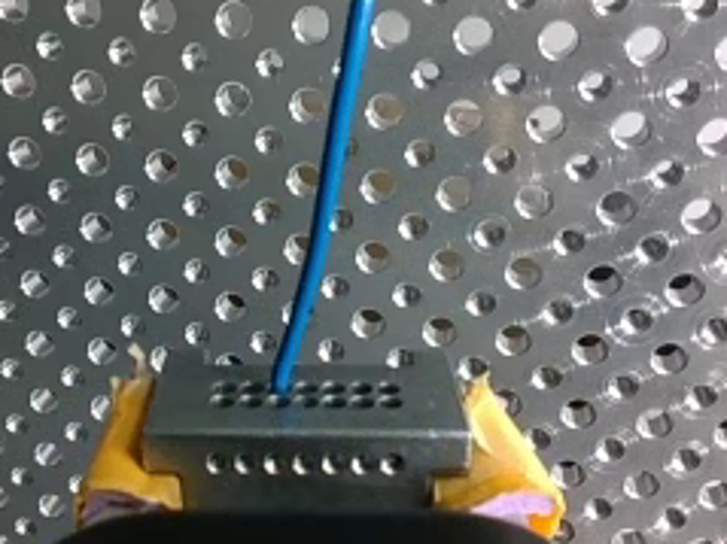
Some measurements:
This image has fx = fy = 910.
Between the connector at 305,408 and the shiny perforated table at 710,199, which is further from where the shot was taken?
the shiny perforated table
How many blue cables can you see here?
There is one blue cable.
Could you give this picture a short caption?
Blue wire at a grey metal block over a perforated surface
Determine whether the spot at pixel 165,101 is positioned at a distance of less than 10cm from the camera. Write 1 for yes and 0 for no.
0
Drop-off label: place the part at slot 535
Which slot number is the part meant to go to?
Slot 535
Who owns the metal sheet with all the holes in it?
The photo can't tell me who owns it.
